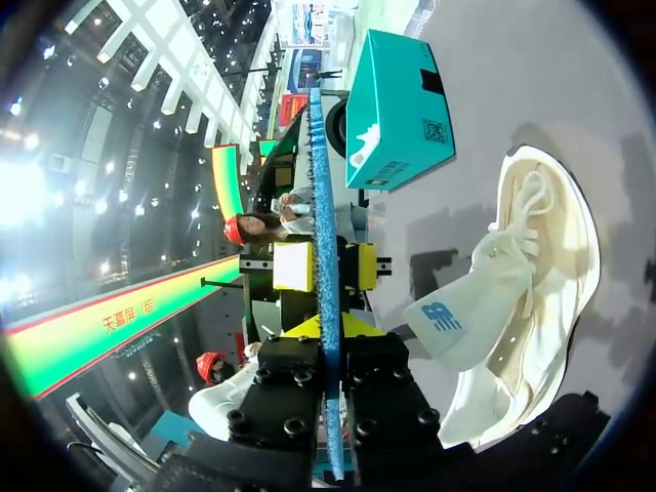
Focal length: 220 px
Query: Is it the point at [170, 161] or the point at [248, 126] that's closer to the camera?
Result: The point at [170, 161]
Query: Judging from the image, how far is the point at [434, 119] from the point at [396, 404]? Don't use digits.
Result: Thirty-nine centimetres
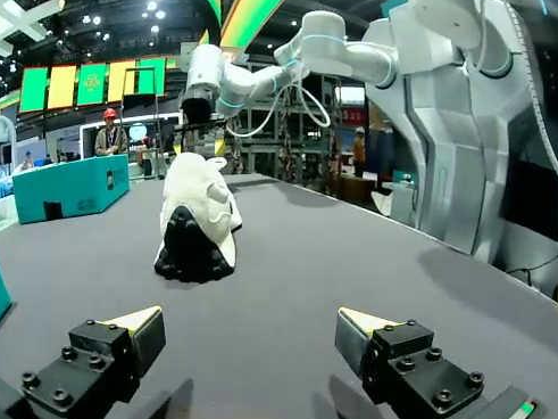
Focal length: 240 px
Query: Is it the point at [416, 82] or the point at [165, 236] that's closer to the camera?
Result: The point at [165, 236]
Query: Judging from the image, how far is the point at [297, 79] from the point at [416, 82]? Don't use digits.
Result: Fifty centimetres
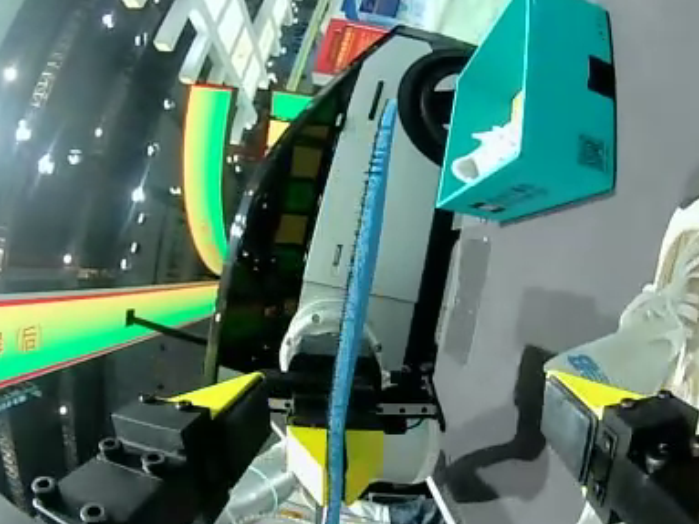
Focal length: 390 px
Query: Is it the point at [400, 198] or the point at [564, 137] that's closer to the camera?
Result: The point at [564, 137]
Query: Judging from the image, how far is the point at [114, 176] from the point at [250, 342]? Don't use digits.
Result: Four hundred forty-two centimetres
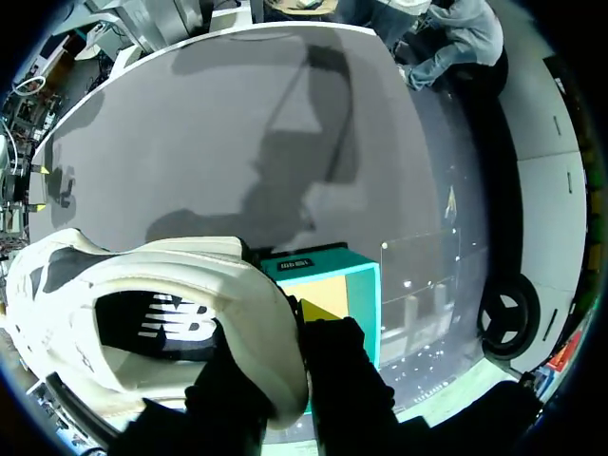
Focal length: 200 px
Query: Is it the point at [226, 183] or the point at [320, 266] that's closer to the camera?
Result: The point at [320, 266]
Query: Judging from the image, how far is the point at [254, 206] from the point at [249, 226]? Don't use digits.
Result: Four centimetres
